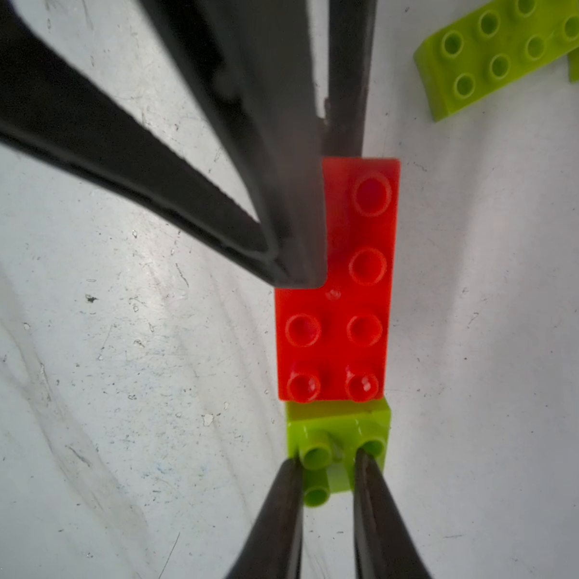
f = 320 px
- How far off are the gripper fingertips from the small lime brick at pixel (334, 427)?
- The small lime brick at pixel (334, 427) lies roughly 0.5in from the fingertips.
